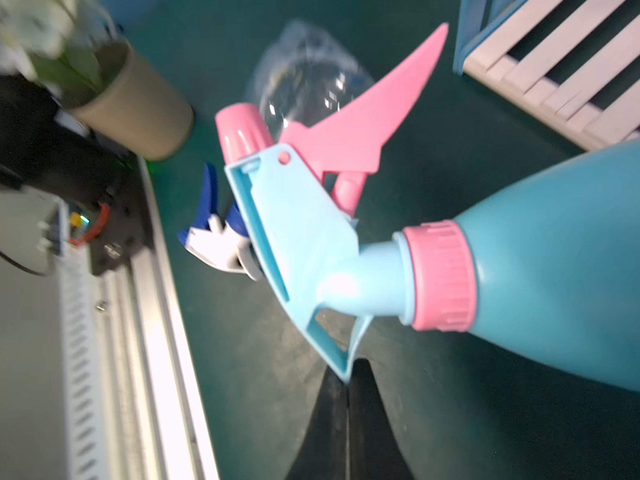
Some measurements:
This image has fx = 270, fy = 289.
How far from the camera would you say the surface at x=97, y=138 is? Reply in plain English.
In camera coordinates, the surface at x=97, y=138 has a depth of 11.8 in.
What's the additional depth of the surface at x=171, y=430 compared with the surface at x=539, y=400? Reply in plain English.
Taking the surface at x=539, y=400 as the reference, the surface at x=171, y=430 is farther away by 2.9 in.
More than 2 in between the camera and the surface at x=483, y=406?
yes
Answer this for the image: the surface at x=92, y=448 closer to the camera than the surface at x=577, y=172?
no
Find the distance between the surface at x=399, y=82 and the camera. Reply in plain English.
Measured from the camera, the surface at x=399, y=82 is 3.4 in away.
I need the actual distance from the surface at x=171, y=430 to the surface at x=577, y=172, not the on-screen one. Reply in plain English.
Going straight from the surface at x=171, y=430 to the surface at x=577, y=172 covers 11.1 in.
Between the surface at x=483, y=406 and the surface at x=539, y=400, how far is it? Reply in plain English.
Measured in 3D, the distance from the surface at x=539, y=400 to the surface at x=483, y=406 is 1.2 in.
